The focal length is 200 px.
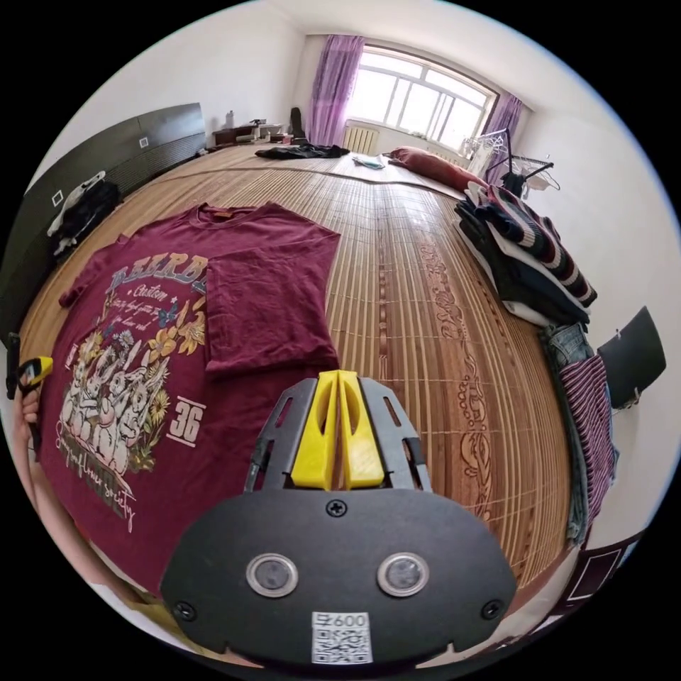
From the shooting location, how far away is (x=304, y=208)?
0.477m

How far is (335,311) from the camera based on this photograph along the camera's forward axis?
314 millimetres

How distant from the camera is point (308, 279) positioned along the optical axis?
0.330m

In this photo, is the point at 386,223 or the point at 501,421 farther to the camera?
the point at 386,223

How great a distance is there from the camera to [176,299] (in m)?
0.279

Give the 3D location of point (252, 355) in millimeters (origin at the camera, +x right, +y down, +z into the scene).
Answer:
(-113, 6, 244)

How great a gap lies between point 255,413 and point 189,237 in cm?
46.3

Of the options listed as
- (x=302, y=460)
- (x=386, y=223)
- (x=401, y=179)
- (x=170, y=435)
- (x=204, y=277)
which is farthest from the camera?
(x=401, y=179)

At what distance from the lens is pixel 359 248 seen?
410 millimetres

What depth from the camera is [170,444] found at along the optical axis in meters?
0.175

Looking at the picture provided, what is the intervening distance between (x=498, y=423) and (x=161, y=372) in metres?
0.469

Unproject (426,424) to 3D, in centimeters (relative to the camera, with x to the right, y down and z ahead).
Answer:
(10.5, 8.8, 21.5)

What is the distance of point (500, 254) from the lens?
1.083ft

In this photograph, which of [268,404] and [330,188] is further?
[330,188]

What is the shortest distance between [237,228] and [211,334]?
1.019 feet

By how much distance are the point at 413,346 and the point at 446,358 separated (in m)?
0.052

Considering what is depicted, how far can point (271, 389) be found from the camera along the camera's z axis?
0.236m

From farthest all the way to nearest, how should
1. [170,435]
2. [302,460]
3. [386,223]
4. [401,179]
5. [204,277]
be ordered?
[401,179] > [386,223] > [204,277] > [170,435] > [302,460]

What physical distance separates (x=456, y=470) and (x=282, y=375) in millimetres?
240

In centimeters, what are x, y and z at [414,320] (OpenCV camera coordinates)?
(12.2, -4.9, 30.5)

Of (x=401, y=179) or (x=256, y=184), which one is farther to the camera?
(x=401, y=179)

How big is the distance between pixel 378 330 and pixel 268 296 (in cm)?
18.4

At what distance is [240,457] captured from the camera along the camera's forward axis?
190 mm
